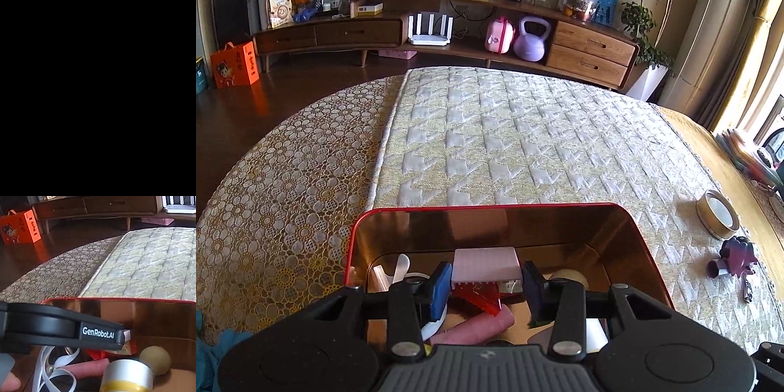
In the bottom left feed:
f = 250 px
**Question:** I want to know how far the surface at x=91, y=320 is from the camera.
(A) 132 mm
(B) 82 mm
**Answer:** (A) 132 mm

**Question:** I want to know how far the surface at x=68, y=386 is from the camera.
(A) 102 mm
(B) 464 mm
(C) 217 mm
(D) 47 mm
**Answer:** (C) 217 mm

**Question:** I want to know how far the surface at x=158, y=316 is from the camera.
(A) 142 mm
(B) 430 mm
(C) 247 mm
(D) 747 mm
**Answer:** (C) 247 mm

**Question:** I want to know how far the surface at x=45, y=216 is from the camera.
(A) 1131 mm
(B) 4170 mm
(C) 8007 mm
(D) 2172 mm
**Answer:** (D) 2172 mm

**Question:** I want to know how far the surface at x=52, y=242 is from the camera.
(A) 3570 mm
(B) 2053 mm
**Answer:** (B) 2053 mm

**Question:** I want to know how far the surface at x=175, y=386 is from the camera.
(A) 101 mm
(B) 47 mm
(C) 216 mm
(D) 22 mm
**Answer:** (C) 216 mm

